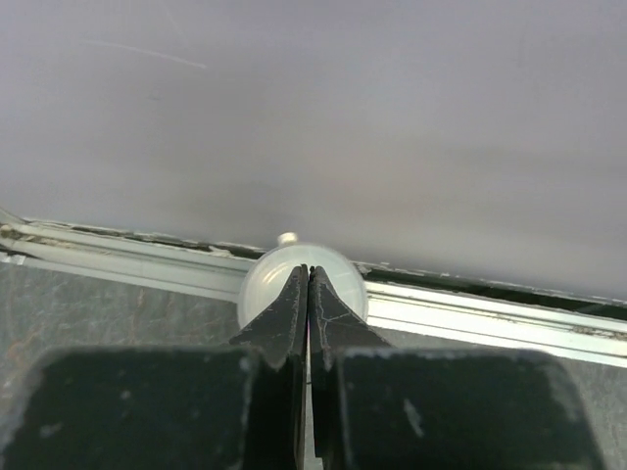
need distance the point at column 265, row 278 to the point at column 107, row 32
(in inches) I get 4.9 inches.
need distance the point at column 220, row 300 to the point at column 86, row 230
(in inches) I get 7.5 inches.
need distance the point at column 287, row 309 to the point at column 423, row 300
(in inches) I get 12.4 inches.
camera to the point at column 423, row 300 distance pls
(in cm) The point at column 423, row 300 sits about 38.6 centimeters away.
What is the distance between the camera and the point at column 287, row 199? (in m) 0.270 meters from the camera.
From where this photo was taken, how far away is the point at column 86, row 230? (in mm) It's 410 millimeters away.
